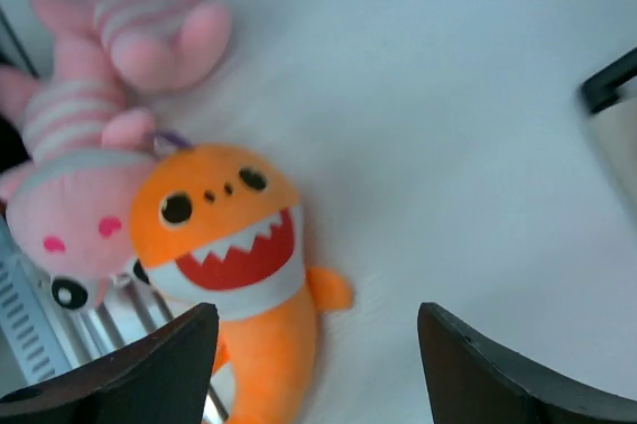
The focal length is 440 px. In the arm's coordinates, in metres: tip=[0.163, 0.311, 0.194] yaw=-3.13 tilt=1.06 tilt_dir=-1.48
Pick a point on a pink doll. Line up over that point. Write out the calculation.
Pink doll: pixel (67, 197)
Spot straight below the gripper: (351, 323)
Gap right in the picture ≈ -0.179 m
Gap up in the picture ≈ 0.077 m
Picture right, in the arm's axes = (cos(yaw), sin(yaw)) = (cos(-3.13), sin(-3.13)) = (-1.000, -0.012)
Picture up, in the arm's axes = (-sin(yaw), cos(yaw)) = (0.012, -1.000)
Move = gap right × picture right + gap up × picture up = -0.179 × (-1.000, -0.012) + 0.077 × (0.012, -1.000) = (0.180, -0.075) m
New position = tip + move = (0.163, 0.311) + (0.180, -0.075) = (0.343, 0.236) m
Distance to move = √(0.180² + (-0.075)²) = 0.195 m
Lined up already (within 0.02 m)? 0.195 ≥ 0.02, so no
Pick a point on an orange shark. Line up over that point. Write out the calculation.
Orange shark: pixel (218, 221)
Spot straight below the gripper: (351, 323)
Gap right in the picture ≈ -0.069 m
Gap up in the picture ≈ 0.055 m
Picture right, in the arm's axes = (cos(yaw), sin(yaw)) = (cos(-3.13), sin(-3.13)) = (-1.000, -0.012)
Picture up, in the arm's axes = (-sin(yaw), cos(yaw)) = (0.012, -1.000)
Move = gap right × picture right + gap up × picture up = -0.069 × (-1.000, -0.012) + 0.055 × (0.012, -1.000) = (0.070, -0.054) m
New position = tip + move = (0.163, 0.311) + (0.070, -0.054) = (0.233, 0.257) m
Distance to move = √(0.070² + (-0.054)²) = 0.088 m
Lined up already (within 0.02 m)? 0.088 ≥ 0.02, so no
